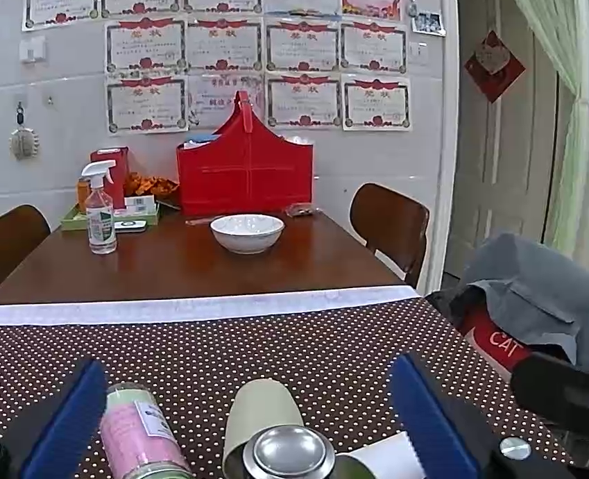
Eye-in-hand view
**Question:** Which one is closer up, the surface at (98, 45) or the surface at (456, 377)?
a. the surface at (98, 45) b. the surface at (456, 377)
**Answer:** b.

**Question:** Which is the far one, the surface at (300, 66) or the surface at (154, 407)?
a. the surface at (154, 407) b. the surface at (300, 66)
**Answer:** b.

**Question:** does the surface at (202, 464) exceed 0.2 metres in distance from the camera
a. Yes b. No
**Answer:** a.

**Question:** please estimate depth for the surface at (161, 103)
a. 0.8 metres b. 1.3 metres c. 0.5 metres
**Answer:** b.

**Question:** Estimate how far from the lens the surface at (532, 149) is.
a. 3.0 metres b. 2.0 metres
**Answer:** b.

